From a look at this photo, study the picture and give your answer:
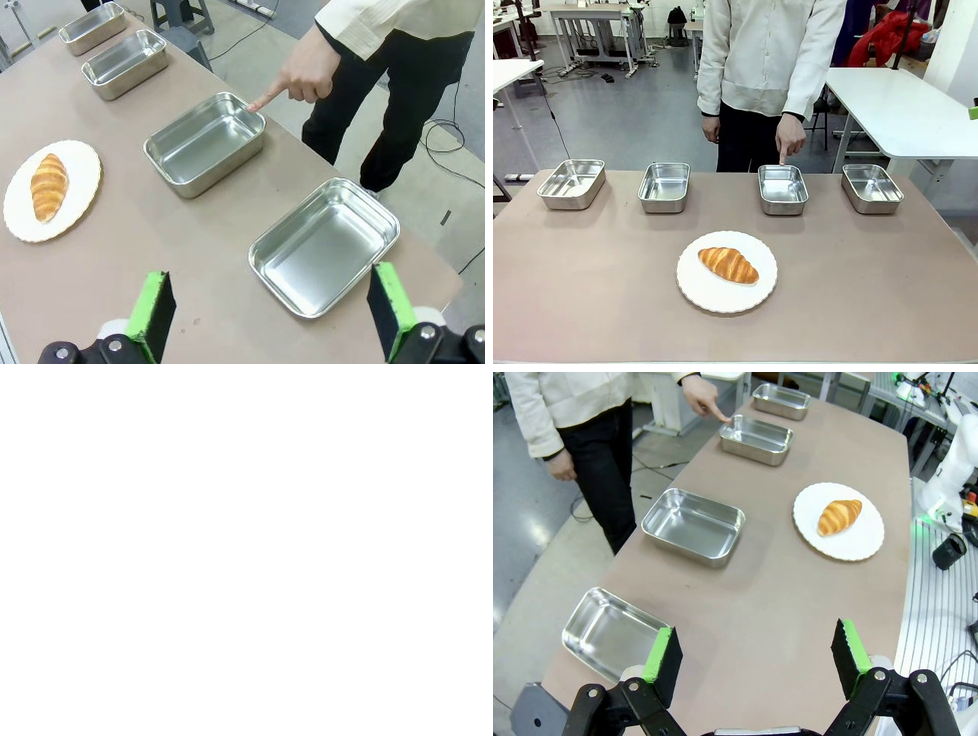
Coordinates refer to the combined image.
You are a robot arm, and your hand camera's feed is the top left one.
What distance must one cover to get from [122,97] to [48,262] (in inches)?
15.05

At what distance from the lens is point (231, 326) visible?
1.494ft

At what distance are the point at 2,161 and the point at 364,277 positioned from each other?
767 millimetres

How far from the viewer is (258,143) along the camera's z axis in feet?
1.920

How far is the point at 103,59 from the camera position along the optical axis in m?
0.775

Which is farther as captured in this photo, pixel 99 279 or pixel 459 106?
pixel 459 106

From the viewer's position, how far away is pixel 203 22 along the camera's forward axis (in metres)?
2.420

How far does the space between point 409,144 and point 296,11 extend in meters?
1.754

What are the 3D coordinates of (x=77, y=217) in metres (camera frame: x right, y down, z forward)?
(-0.279, 0.061, 0.567)

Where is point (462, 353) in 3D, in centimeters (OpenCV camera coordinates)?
(6.2, 4.9, 8.1)

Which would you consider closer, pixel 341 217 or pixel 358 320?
pixel 358 320

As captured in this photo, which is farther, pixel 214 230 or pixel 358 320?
pixel 214 230

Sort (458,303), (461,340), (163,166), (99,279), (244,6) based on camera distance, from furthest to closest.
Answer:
(244,6), (458,303), (163,166), (99,279), (461,340)

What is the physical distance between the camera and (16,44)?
9.022 ft

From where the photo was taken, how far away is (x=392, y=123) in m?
1.069

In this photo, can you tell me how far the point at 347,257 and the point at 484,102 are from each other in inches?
71.97

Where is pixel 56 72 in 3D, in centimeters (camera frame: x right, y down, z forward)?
(-49.7, -28.9, 84.8)

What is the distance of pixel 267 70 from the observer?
2119mm

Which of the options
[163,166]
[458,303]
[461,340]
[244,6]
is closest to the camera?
[461,340]

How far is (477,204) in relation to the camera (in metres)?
1.416

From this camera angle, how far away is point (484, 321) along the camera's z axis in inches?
44.49

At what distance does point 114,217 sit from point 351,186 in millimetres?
379

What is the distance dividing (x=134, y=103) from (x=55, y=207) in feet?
0.902
